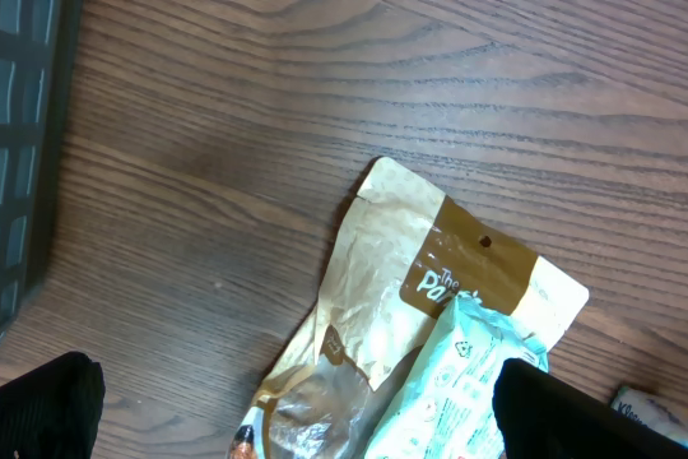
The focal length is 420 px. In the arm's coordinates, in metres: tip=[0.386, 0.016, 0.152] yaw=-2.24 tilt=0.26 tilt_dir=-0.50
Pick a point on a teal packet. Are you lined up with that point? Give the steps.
Teal packet: pixel (437, 422)
Going straight down, the gripper lands at: (303, 236)
Error right in the picture ≈ 0.072 m
Error up in the picture ≈ -0.087 m
Picture right, in the arm's axes = (cos(yaw), sin(yaw)) = (cos(-2.24), sin(-2.24)) = (-0.620, -0.784)
Picture up, in the arm's axes = (-sin(yaw), cos(yaw)) = (0.784, -0.620)
Move = error right × picture right + error up × picture up = 0.072 × (-0.620, -0.784) + (-0.087) × (0.784, -0.620) = (-0.113, -0.003) m
New position = tip + move = (0.386, 0.016) + (-0.113, -0.003) = (0.273, 0.013) m
Length of the move = √((-0.113)² + (-0.003)²) = 0.113 m
Lined up (within 0.02 m)? 0.113 ≥ 0.02, so no
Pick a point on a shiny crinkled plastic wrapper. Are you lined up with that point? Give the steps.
Shiny crinkled plastic wrapper: pixel (417, 253)
Going straight down, the gripper lands at: (303, 236)
Error right in the picture ≈ 0.061 m
Error up in the picture ≈ -0.001 m
Picture right, in the arm's axes = (cos(yaw), sin(yaw)) = (cos(-2.24), sin(-2.24)) = (-0.620, -0.784)
Picture up, in the arm's axes = (-sin(yaw), cos(yaw)) = (0.784, -0.620)
Move = error right × picture right + error up × picture up = 0.061 × (-0.620, -0.784) + (-0.001) × (0.784, -0.620) = (-0.039, -0.047) m
New position = tip + move = (0.386, 0.016) + (-0.039, -0.047) = (0.347, -0.031) m
Length of the move = √((-0.039)² + (-0.047)²) = 0.061 m
Lined up (within 0.02 m)? 0.061 ≥ 0.02, so no
